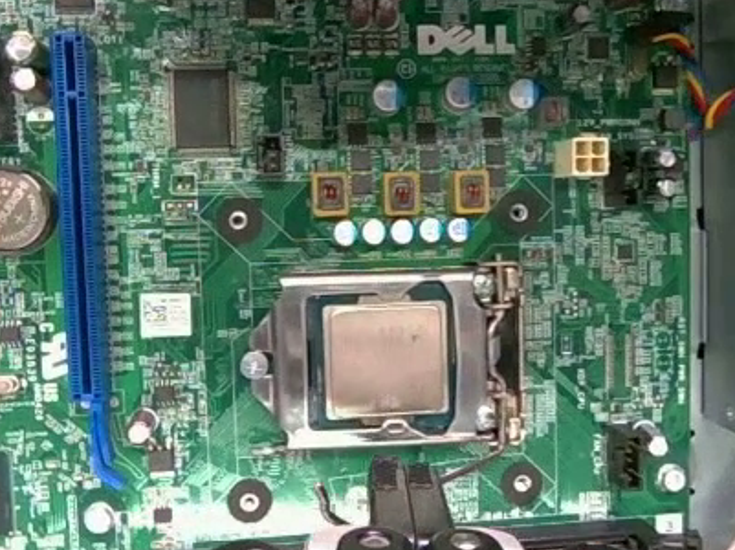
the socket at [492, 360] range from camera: 20.1 cm
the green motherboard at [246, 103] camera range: 19.1 cm
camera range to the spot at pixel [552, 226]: 20.2 cm
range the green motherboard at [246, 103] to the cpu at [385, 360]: 7.7 cm
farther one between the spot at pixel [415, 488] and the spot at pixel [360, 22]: The spot at pixel [360, 22]
